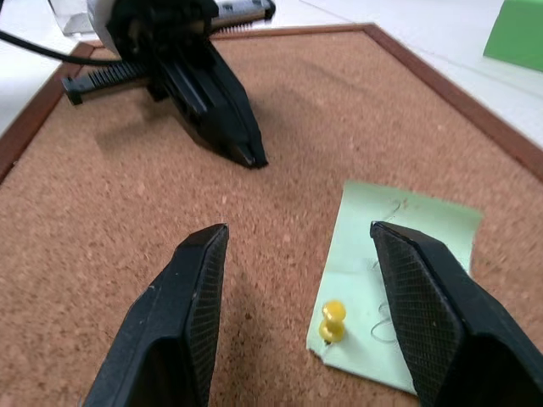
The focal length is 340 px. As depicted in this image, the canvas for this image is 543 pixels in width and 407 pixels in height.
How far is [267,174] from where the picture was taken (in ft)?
0.534

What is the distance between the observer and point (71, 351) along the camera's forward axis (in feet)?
0.332

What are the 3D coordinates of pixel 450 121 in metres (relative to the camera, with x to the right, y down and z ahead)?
(0.109, -0.048, 0.198)

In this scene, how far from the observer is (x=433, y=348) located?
69 mm

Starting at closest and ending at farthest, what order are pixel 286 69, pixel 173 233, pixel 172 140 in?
pixel 173 233 → pixel 172 140 → pixel 286 69

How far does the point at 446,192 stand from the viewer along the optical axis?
0.152 metres

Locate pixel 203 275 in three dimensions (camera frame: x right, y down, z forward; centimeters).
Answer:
(-1.4, 1.6, 7.5)

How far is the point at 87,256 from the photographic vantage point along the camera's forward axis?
0.419 ft

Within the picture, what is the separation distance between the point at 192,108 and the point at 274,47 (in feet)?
0.571

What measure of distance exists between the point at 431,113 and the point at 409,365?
16.8 centimetres

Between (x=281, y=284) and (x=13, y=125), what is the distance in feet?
0.628

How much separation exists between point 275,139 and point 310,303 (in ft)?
0.331

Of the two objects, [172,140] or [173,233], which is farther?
[172,140]

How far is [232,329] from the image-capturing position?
0.346 ft

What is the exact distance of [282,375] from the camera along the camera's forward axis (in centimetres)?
9.5

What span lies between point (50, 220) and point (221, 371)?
0.101 m

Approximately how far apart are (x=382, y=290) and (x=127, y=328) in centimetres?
8.4

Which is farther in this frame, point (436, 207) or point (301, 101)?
point (301, 101)

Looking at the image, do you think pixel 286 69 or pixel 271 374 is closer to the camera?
pixel 271 374

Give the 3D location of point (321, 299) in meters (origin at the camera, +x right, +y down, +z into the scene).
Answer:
(0.018, 0.033, 0.112)

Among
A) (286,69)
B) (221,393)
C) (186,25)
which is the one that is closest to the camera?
(221,393)

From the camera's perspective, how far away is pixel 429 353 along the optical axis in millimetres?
72

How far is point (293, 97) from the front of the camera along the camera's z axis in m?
0.224
